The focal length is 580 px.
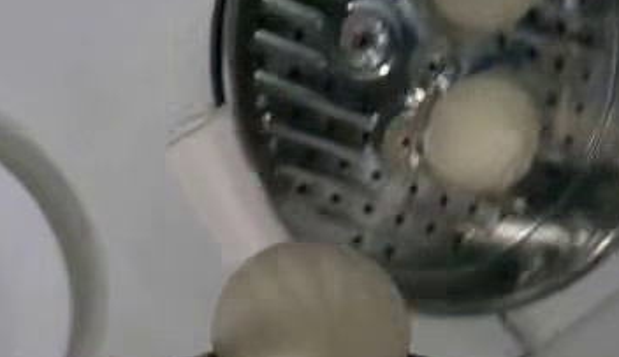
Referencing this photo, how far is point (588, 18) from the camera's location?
1.370ft

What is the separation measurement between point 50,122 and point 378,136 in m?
0.279

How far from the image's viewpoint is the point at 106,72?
48.7 cm

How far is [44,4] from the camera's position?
1.542 ft

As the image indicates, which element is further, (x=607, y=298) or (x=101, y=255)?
(x=607, y=298)

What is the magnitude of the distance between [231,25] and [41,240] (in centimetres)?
28.3

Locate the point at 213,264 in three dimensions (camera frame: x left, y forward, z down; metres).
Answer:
(0.089, 0.526, 0.080)

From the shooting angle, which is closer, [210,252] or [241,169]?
[241,169]

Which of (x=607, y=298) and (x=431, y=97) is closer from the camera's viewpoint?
(x=431, y=97)

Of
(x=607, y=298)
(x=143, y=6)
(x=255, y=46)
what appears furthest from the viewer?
(x=607, y=298)

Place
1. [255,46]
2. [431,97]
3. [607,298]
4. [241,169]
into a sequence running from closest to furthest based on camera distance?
[241,169] → [255,46] → [431,97] → [607,298]

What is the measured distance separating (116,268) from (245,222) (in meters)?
0.235

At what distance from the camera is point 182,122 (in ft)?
1.659

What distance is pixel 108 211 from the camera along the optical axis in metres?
0.499

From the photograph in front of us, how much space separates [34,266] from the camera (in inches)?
18.50

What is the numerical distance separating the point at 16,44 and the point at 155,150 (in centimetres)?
13.8

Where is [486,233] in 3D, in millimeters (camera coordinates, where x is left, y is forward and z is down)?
(-126, 415, 39)

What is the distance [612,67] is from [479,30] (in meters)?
0.114

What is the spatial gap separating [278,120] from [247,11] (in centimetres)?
9.3

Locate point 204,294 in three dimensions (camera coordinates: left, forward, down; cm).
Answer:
(9.8, 52.7, 10.8)

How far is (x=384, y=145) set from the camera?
1.296 ft

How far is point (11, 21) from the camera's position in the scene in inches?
18.33

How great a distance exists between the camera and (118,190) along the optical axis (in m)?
0.499
